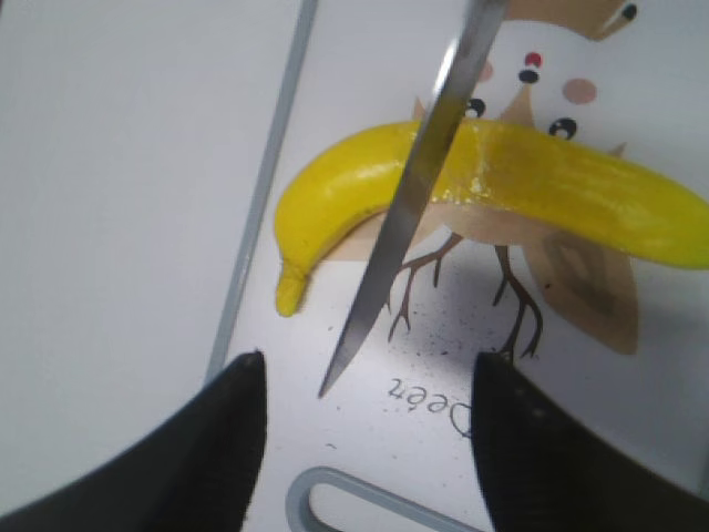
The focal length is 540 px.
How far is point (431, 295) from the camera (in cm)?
24.2
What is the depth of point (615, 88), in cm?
22.5
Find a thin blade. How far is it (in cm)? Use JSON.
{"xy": [360, 321], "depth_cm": 25.0}
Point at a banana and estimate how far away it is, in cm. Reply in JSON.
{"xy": [507, 166], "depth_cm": 20.3}
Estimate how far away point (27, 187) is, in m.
0.303
